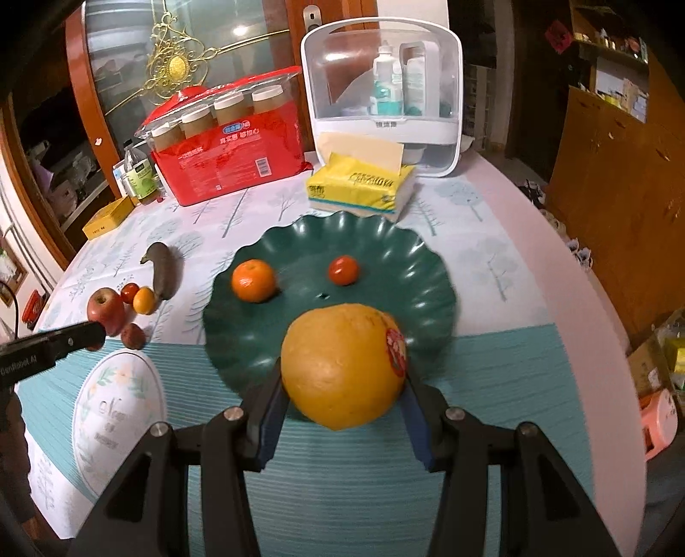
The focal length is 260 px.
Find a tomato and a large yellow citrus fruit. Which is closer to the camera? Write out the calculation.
Tomato: pixel (343, 269), depth ≈ 24.6 cm
Large yellow citrus fruit: pixel (343, 356), depth ≈ 8.6 cm
Comparison: 8.6 < 24.6
Closer to the camera: large yellow citrus fruit
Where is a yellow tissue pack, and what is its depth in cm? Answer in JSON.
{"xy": [355, 186], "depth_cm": 31.3}
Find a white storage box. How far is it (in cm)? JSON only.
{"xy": [341, 84], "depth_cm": 39.5}
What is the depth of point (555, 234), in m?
0.296
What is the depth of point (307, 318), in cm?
10.2
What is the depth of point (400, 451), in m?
0.164
